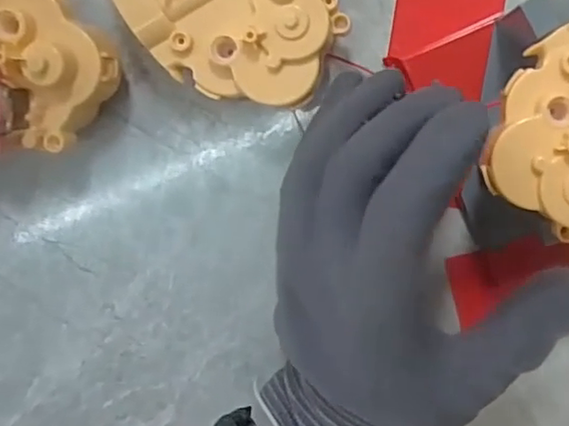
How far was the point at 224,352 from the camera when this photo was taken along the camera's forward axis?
0.937 ft

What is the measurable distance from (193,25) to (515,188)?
0.448ft

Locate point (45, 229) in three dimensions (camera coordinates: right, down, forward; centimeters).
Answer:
(-10.0, 0.6, 28.9)

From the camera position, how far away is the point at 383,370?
194 millimetres

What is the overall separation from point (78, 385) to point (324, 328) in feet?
0.484

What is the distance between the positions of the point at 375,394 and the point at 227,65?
5.16 inches

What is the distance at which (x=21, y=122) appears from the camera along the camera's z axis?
25.1cm

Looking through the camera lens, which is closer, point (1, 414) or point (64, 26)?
point (64, 26)

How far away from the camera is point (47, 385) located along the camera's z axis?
0.991ft

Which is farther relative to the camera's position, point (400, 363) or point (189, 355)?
point (189, 355)

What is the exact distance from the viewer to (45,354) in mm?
303

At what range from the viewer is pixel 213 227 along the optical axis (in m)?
0.279

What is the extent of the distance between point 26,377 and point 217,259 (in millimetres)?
102

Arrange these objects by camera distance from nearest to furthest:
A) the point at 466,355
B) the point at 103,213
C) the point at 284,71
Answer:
the point at 466,355, the point at 284,71, the point at 103,213

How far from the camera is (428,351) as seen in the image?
0.189 m

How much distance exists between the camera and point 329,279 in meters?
0.191

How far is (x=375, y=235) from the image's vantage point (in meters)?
0.180

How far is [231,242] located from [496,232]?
0.384 feet

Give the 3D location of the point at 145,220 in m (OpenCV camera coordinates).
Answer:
(-0.057, 0.002, 0.280)

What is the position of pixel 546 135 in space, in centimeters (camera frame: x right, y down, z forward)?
(9.0, -2.6, 19.4)

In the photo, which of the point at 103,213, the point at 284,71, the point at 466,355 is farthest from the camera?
the point at 103,213

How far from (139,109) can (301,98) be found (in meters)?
0.080
